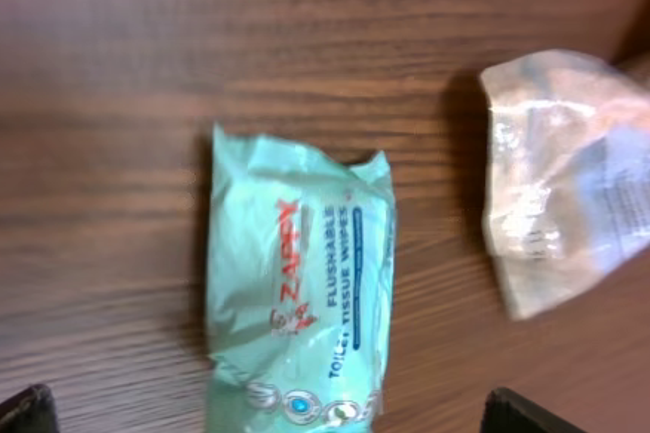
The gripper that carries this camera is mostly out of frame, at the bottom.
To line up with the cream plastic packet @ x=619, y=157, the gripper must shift right.
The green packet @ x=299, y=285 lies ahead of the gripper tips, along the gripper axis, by 6.7cm.
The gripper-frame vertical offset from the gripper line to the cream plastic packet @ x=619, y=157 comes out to 1.6cm up.
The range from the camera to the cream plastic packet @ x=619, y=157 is 20.9cm.
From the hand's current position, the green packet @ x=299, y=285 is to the right.
